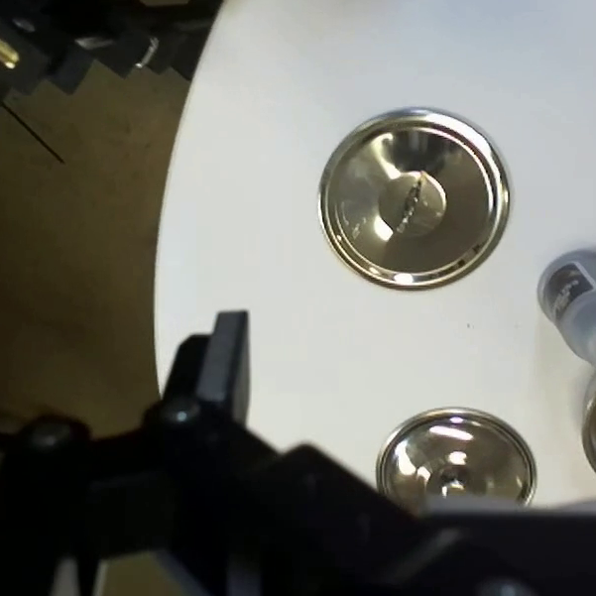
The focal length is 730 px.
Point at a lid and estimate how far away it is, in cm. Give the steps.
Position in the image: (415, 196)
Endpoints: (319, 198), (507, 198)
Size in the image = 507 − 319 = 188 px
Real size ≈ 9.9 cm
Distance from the camera = focal length × real size ÷ size in the image = 730 × 9.9 ÷ 188 = 38.4 cm
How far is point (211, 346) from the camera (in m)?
0.143
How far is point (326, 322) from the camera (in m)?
0.421
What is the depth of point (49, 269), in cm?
136.2
